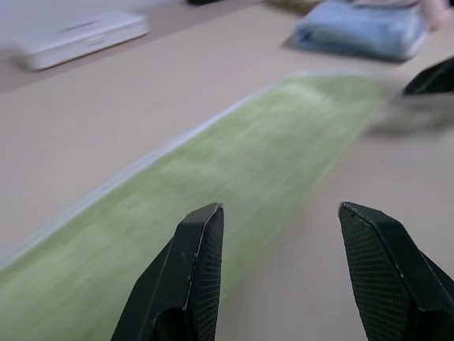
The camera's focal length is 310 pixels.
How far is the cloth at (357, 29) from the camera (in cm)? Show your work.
Actual span ≈ 16.6 cm
Edges: (298, 24), (425, 35)
Span in the image = √((425 − 298)² + (35 − 24)²) = 127 px
Depth = focal length × actual span ÷ span in the image = 310 × 16.6 ÷ 127 = 40.5 cm
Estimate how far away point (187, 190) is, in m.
0.213
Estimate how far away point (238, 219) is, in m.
0.196
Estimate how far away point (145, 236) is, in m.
0.185
